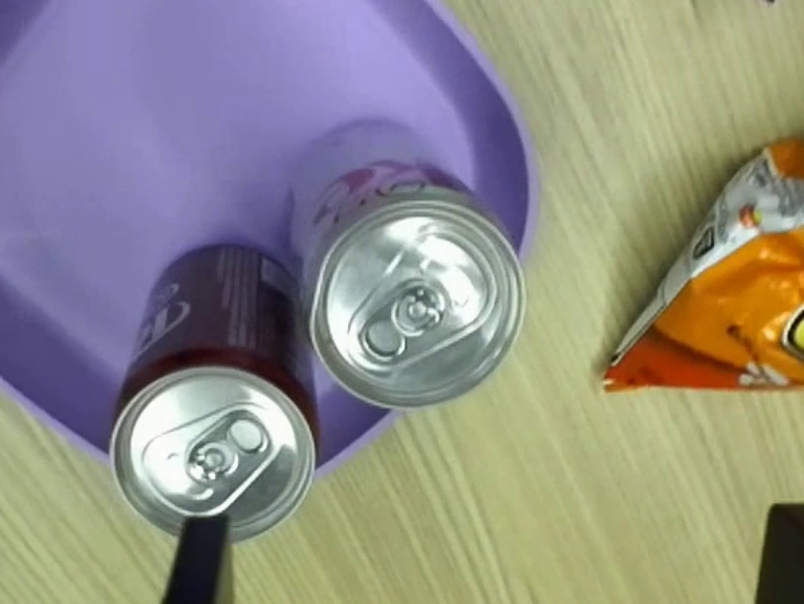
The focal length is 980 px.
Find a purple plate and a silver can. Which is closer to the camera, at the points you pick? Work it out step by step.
Purple plate: at (121, 101), depth ≈ 32.0 cm
Silver can: at (414, 276), depth ≈ 23.9 cm
Comparison: 23.9 < 32.0
Answer: silver can
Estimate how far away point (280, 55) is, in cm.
31.4
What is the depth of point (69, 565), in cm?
40.2
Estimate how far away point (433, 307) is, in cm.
24.2
